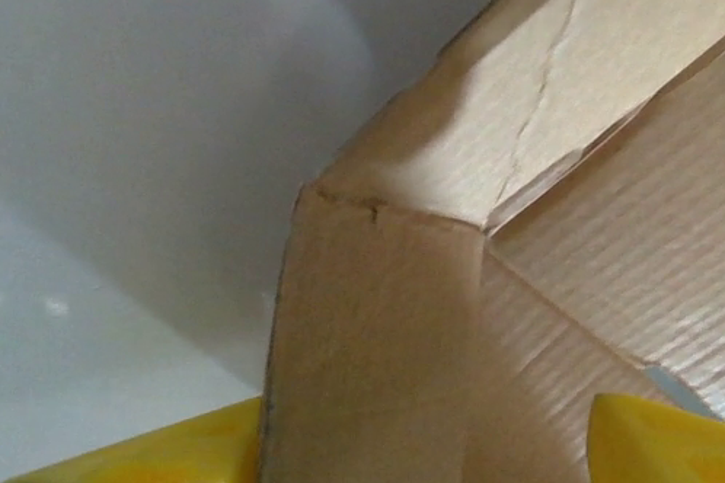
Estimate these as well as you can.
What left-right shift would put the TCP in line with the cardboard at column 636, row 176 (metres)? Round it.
Should be 0.04 metres right.

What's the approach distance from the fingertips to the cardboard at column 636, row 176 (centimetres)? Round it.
Approximately 3 centimetres.

